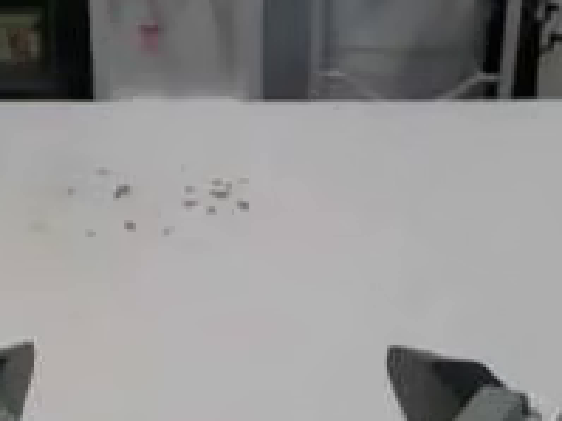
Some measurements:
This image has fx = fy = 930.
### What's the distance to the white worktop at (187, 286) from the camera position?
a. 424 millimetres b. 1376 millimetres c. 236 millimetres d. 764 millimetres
a. 424 millimetres

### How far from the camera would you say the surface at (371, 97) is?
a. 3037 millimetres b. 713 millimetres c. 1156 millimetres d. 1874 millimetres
d. 1874 millimetres

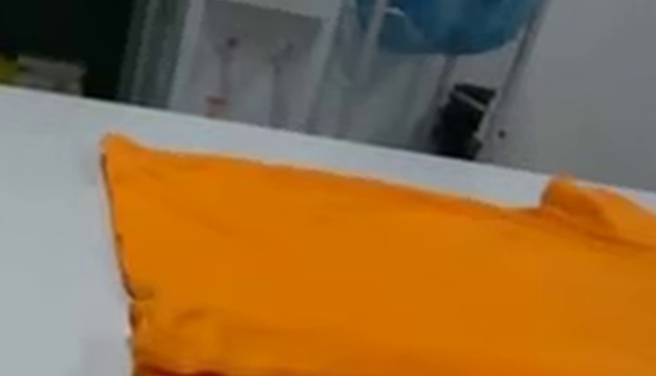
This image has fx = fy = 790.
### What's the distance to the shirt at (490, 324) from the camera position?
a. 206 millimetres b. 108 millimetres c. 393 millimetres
c. 393 millimetres

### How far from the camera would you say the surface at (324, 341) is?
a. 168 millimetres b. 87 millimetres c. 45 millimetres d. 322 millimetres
d. 322 millimetres

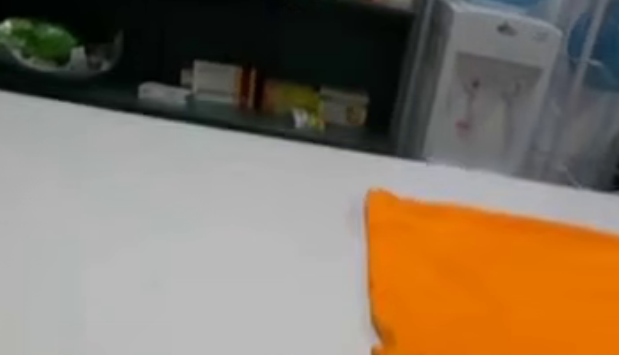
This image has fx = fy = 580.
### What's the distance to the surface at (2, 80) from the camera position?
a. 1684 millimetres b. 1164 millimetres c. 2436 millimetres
a. 1684 millimetres

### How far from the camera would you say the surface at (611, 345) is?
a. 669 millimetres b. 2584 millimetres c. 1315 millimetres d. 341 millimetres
d. 341 millimetres

